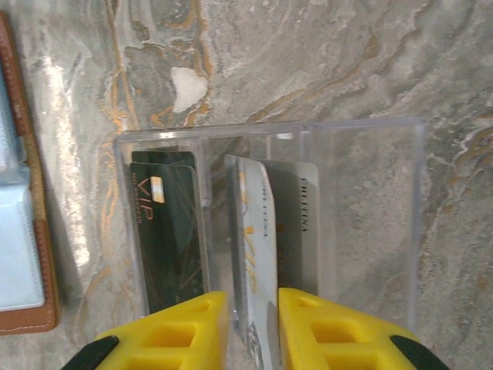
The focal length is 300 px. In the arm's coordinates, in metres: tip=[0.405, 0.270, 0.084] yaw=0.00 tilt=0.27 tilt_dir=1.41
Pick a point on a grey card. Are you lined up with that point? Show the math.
Grey card: pixel (296, 223)
Going straight down, the gripper lands at: (249, 288)
Gap right in the image: about 0.014 m
Gap up in the image: about 0.024 m
Image right, in the arm's axes = (cos(yaw), sin(yaw)) = (cos(0.00), sin(0.00)) = (1.000, 0.000)
Image up, in the arm's axes = (-sin(yaw), cos(yaw)) = (0.000, 1.000)
Move = gap right * image right + gap up * image up = 0.014 * (1.000, 0.000) + 0.024 * (0.000, 1.000) = (0.014, 0.024) m
New position = tip + move = (0.405, 0.270) + (0.014, 0.024) = (0.419, 0.294) m
Distance to move = sqrt(0.014^2 + 0.024^2) = 0.028 m
Lined up (within 0.02 m)? 0.028 >= 0.02, so no
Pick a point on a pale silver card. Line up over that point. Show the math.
Pale silver card: pixel (258, 223)
Going straight down, the gripper lands at: (249, 288)
Gap right in the image: about 0.003 m
Gap up in the image: about 0.024 m
Image right, in the arm's axes = (cos(yaw), sin(yaw)) = (cos(0.00), sin(0.00)) = (1.000, 0.000)
Image up, in the arm's axes = (-sin(yaw), cos(yaw)) = (0.000, 1.000)
Move = gap right * image right + gap up * image up = 0.003 * (1.000, 0.000) + 0.024 * (0.000, 1.000) = (0.003, 0.024) m
New position = tip + move = (0.405, 0.270) + (0.003, 0.024) = (0.408, 0.294) m
Distance to move = sqrt(0.003^2 + 0.024^2) = 0.024 m
Lined up already (within 0.02 m)? 0.024 >= 0.02, so no
